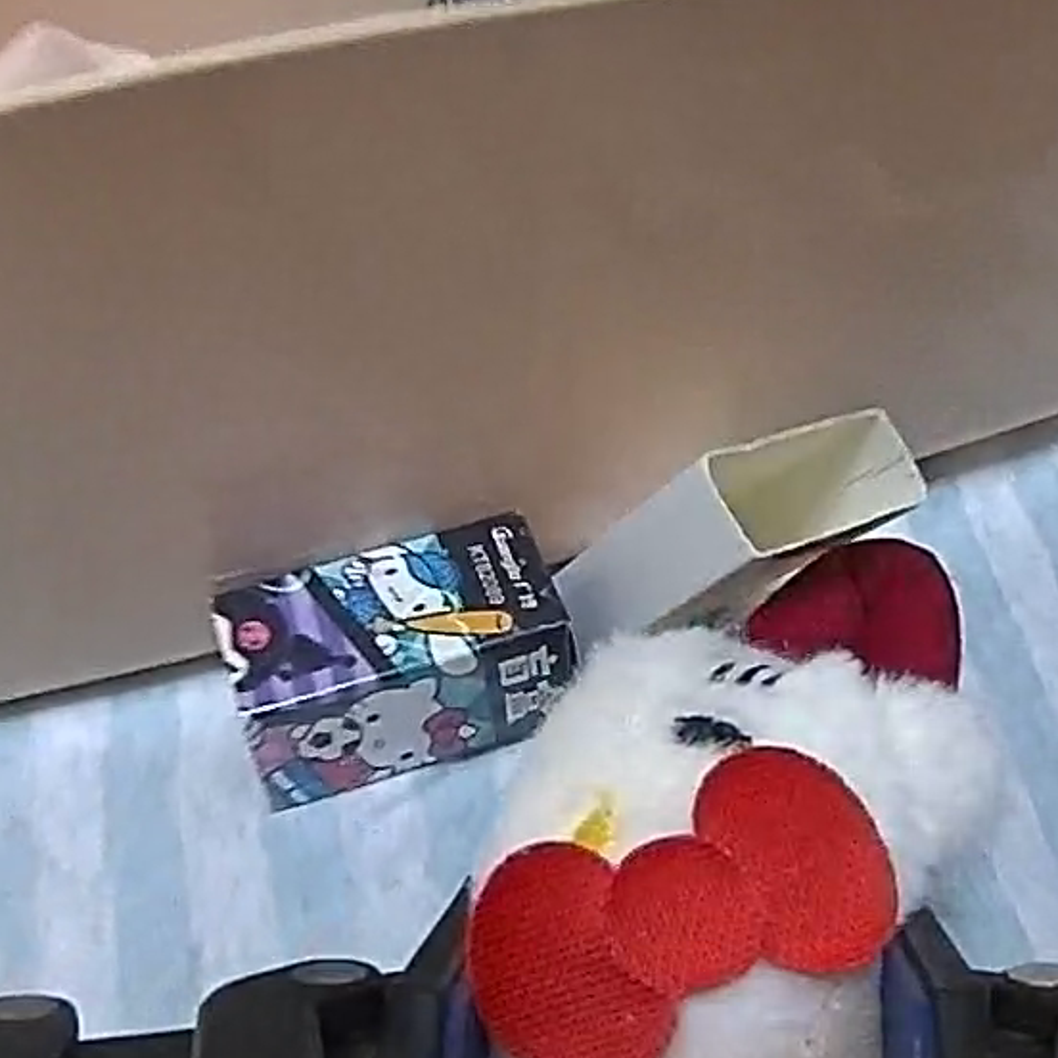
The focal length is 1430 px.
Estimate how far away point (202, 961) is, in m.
0.191
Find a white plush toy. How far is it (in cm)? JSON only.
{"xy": [727, 817], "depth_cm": 12.5}
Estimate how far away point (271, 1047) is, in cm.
8.8
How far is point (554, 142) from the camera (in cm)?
16.4
